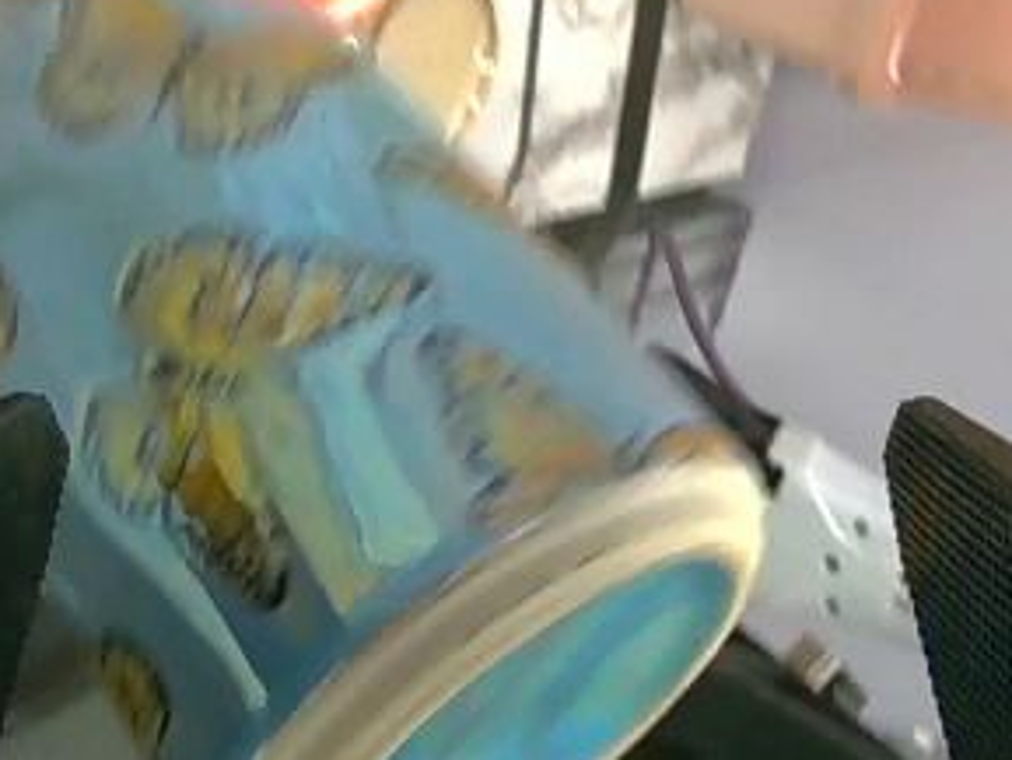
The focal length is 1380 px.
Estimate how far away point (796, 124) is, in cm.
85.2
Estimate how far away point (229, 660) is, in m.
0.15
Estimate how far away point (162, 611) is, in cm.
15.4
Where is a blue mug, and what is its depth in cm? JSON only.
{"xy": [351, 516], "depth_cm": 14.7}
